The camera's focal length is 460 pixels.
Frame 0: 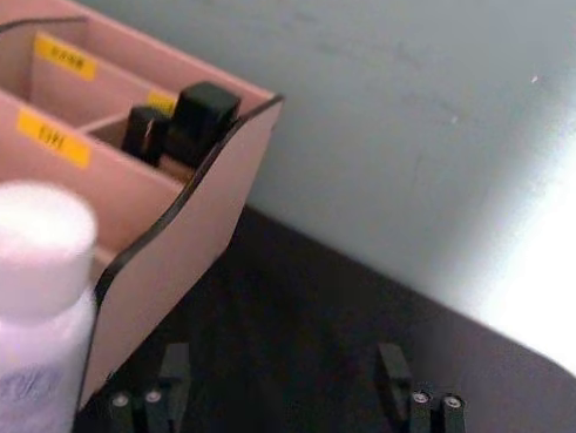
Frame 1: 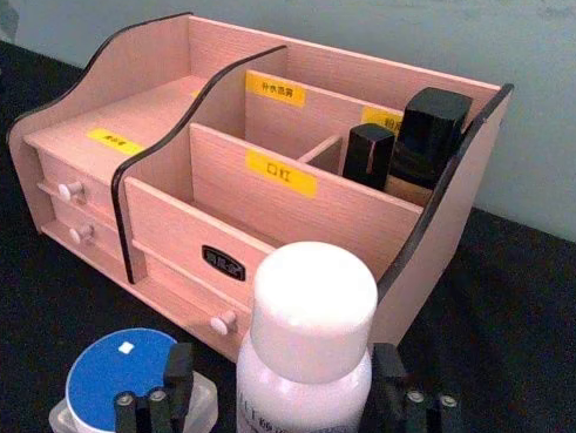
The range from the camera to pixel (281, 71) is 14.2 inches.
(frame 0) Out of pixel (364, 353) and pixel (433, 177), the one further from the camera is pixel (433, 177).
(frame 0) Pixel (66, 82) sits 12.1 inches from the camera.
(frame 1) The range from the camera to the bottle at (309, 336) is 4.8 inches.
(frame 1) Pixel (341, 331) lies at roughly 4.8 inches from the camera.
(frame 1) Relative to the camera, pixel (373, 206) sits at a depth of 9.6 inches.
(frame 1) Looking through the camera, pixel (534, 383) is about 11.0 inches away.
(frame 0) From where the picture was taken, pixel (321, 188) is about 17.7 inches away.
